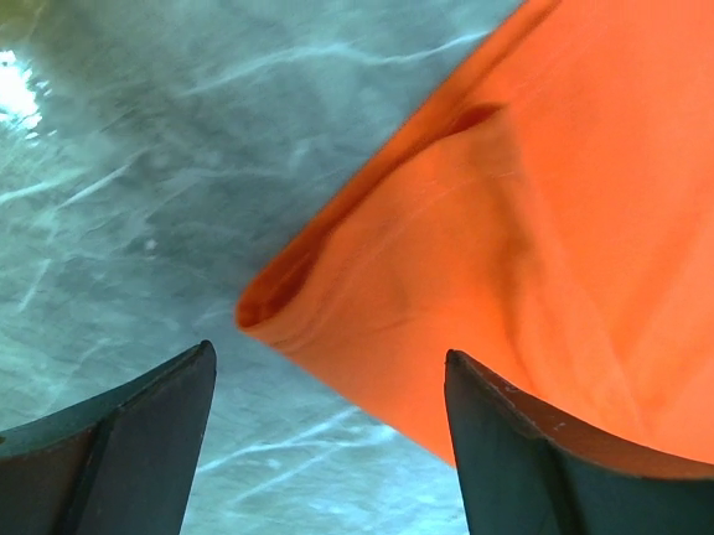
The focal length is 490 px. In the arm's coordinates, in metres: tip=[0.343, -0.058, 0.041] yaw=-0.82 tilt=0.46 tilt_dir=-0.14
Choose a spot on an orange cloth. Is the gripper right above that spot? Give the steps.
Orange cloth: pixel (546, 226)
Going straight down, the gripper lands at: (301, 305)
Gap right in the image ≈ 0.098 m
Gap up in the image ≈ 0.017 m
Image right, in the arm's axes = (cos(yaw), sin(yaw)) = (cos(-0.82), sin(-0.82)) = (0.682, -0.731)
Image up, in the arm's axes = (-sin(yaw), cos(yaw)) = (0.731, 0.682)
Move = gap right × image right + gap up × image up = 0.098 × (0.682, -0.731) + 0.017 × (0.731, 0.682) = (0.079, -0.060) m
Goal = tip + move = (0.343, -0.058) + (0.079, -0.060) = (0.422, -0.118) m
Length of the move = √(0.079² + (-0.060)²) = 0.099 m
Lined up (within 0.02 m)? 0.099 ≥ 0.02, so no
